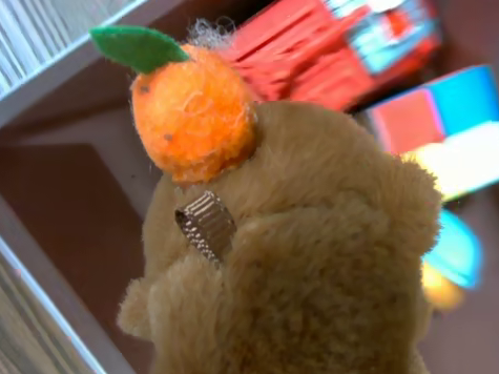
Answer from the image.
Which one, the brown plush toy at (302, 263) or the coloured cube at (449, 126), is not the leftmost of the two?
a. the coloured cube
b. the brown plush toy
a
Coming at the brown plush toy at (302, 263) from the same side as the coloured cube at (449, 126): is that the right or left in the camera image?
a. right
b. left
a
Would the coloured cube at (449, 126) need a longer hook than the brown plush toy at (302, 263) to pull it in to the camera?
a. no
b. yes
b
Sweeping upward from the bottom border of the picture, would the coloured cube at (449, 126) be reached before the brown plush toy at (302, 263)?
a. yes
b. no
b
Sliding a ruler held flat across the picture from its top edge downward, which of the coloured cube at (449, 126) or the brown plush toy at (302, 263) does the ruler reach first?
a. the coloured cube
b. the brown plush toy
a
